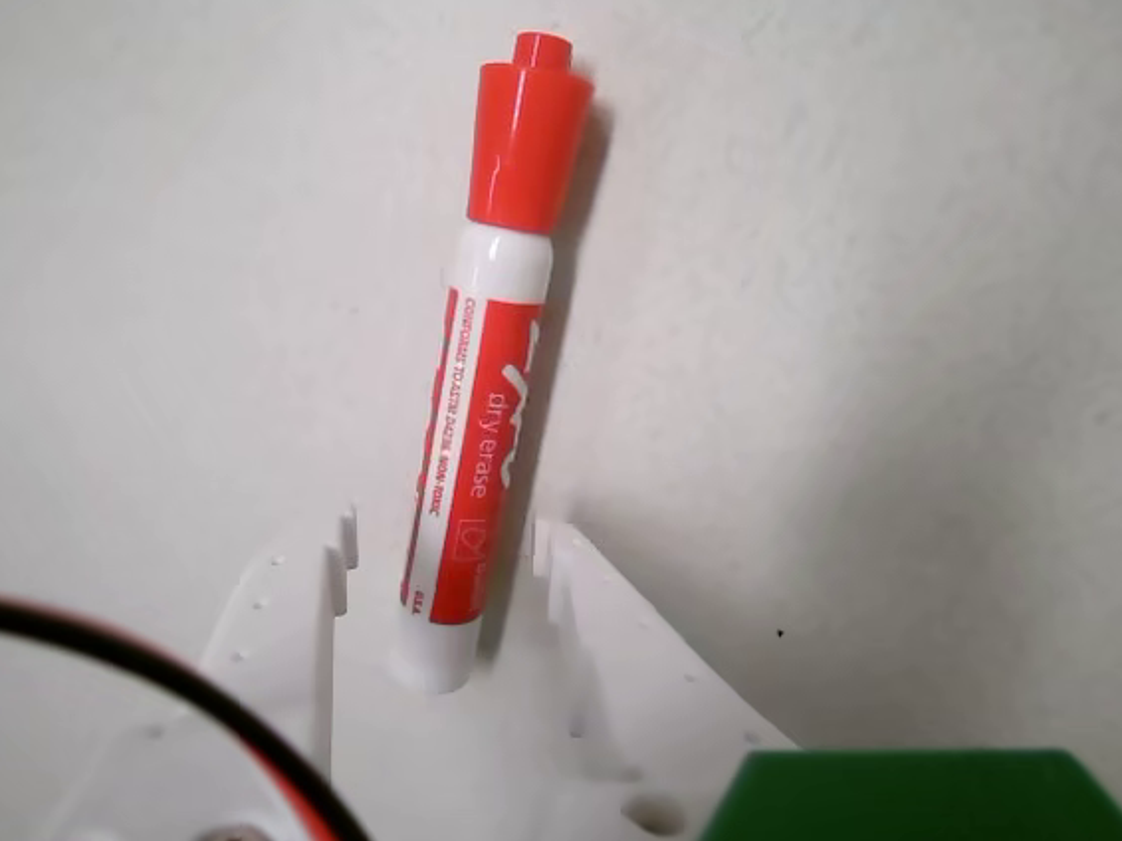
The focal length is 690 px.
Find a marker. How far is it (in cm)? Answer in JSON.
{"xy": [530, 106], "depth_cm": 11.1}
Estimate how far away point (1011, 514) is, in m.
0.132
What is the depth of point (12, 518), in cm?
20.0
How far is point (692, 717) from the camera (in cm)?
8.3
